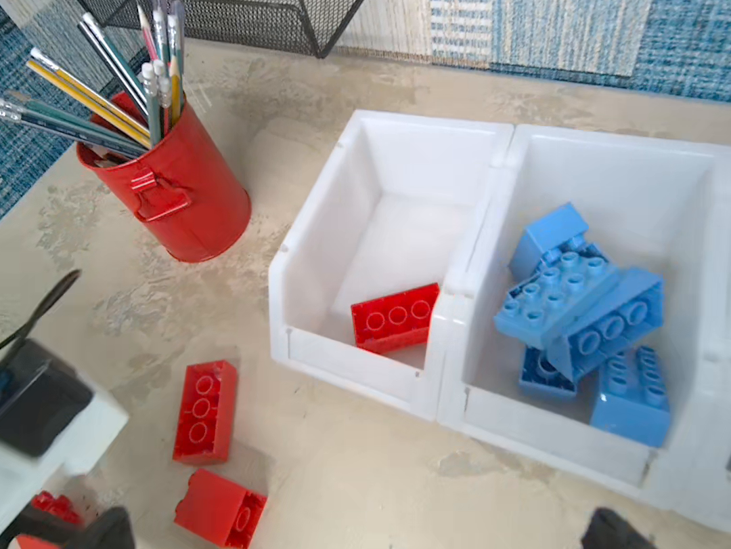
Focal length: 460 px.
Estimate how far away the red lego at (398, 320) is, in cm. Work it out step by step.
True size ≈ 3.5 cm
Edges: (392, 294), (405, 346)
Apparent size = √((405 - 392)² + (346 - 294)²) = 54 px
Distance = focal length × true size / apparent size = 460 × 3.5 / 54 = 29.8 cm
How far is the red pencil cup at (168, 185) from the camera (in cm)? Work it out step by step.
True size ≈ 8.2 cm
Edges: (131, 210), (219, 153)
Apparent size = √((219 - 131)² + (210 - 153)²) = 105 px
Distance = focal length × true size / apparent size = 460 × 8.2 / 105 = 35.9 cm
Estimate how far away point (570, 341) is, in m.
0.244
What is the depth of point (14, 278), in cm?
47.4
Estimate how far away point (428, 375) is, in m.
0.259
